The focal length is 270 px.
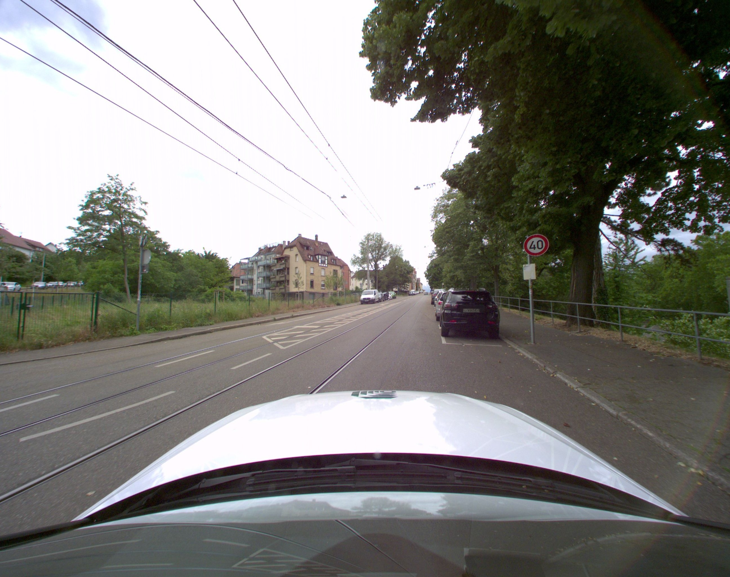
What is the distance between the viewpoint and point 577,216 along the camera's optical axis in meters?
10.8

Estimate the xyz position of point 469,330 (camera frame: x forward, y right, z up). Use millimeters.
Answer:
(8637, 3136, -1344)

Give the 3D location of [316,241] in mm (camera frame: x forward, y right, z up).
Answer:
(70955, -13837, 11596)

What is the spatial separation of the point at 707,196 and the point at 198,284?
6348 cm

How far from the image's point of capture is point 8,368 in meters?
6.12

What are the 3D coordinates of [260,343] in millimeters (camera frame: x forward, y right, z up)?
(8476, -3411, -1727)

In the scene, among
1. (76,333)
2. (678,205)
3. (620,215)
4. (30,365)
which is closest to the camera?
(30,365)

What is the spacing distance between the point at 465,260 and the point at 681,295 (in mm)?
78397

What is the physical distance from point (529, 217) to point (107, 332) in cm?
1576

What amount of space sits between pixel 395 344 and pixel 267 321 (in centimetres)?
1021

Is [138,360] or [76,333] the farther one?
[76,333]

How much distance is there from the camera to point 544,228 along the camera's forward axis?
9.88 m

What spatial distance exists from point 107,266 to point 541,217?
192 feet

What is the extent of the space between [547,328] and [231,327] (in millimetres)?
13214

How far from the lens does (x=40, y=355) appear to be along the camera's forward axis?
727 cm

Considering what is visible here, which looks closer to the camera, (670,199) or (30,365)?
(30,365)

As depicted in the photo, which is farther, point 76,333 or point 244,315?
point 244,315

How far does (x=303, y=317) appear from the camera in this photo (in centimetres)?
1732

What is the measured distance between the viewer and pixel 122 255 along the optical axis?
3376 cm

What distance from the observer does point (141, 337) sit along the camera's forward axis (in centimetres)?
969

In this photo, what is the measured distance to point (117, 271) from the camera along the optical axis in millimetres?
45070

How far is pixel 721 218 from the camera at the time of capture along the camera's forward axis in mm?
10312

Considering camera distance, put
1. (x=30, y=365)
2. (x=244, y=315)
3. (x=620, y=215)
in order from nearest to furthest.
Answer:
(x=30, y=365) → (x=620, y=215) → (x=244, y=315)
